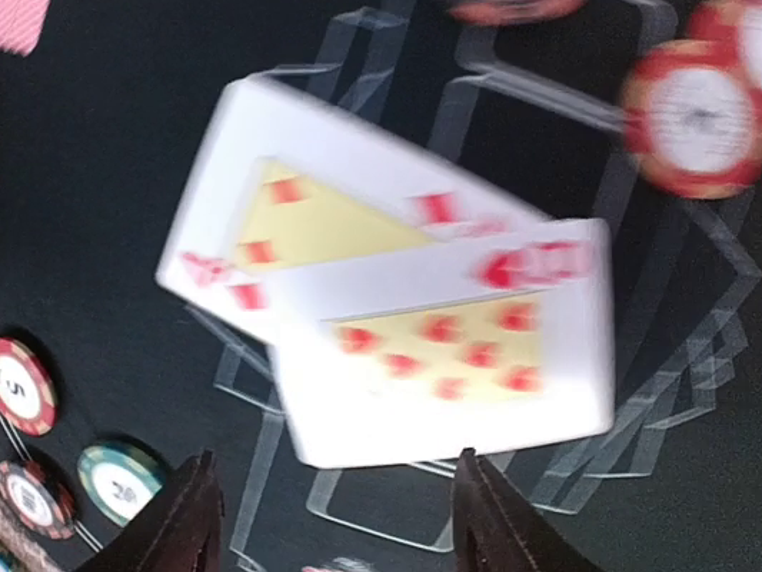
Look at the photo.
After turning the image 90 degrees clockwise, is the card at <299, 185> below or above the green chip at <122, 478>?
below
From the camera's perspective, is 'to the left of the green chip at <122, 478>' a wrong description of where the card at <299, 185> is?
yes
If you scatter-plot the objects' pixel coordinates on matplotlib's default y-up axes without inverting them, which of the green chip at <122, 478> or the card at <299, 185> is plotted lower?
the card
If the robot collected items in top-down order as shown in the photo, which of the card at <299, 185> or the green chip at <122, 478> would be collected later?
the green chip
